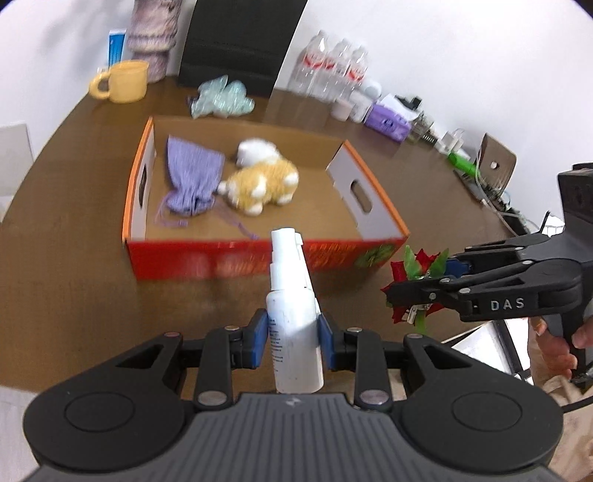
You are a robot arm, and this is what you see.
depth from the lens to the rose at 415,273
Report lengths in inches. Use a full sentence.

The estimated depth of the rose at 415,273 from the camera is 7.9 in.

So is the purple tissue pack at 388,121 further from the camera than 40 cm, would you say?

Yes

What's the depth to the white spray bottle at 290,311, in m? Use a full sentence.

The white spray bottle at 290,311 appears at a camera distance of 0.139 m.

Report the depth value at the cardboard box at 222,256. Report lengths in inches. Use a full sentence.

Looking through the camera, the cardboard box at 222,256 is about 10.2 in away.

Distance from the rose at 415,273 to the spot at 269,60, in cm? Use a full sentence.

Measured in 3D, the distance from the spot at 269,60 to the rose at 415,273 is 64.0 cm.

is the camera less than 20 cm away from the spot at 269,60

No

